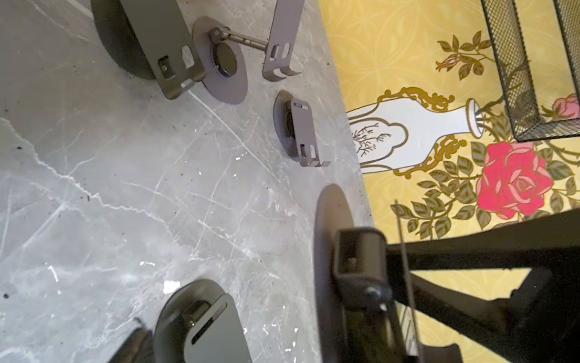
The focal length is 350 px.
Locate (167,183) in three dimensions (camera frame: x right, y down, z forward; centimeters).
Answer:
(-9.2, 0.0, 25.4)

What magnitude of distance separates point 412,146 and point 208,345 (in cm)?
56.0

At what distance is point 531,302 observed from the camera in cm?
15.8

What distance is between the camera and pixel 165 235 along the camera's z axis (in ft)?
0.80

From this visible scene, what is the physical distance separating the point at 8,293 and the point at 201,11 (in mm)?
267

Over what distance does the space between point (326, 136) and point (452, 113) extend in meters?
0.26

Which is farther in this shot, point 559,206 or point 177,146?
point 559,206

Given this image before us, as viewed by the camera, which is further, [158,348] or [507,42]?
[507,42]

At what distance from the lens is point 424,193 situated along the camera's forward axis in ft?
2.33

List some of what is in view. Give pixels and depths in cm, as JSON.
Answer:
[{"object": "opened phone stand", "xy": [225, 60], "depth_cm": 33.2}]

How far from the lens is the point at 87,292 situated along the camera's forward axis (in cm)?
19.0

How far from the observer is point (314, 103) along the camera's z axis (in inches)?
21.03

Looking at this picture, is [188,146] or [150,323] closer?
[150,323]

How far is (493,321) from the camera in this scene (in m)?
0.17

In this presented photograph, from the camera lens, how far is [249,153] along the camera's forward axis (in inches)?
14.01

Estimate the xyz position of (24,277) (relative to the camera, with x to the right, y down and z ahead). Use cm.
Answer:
(-13.1, 4.4, 16.2)

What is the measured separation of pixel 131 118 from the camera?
232 mm

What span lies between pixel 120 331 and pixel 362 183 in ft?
1.73
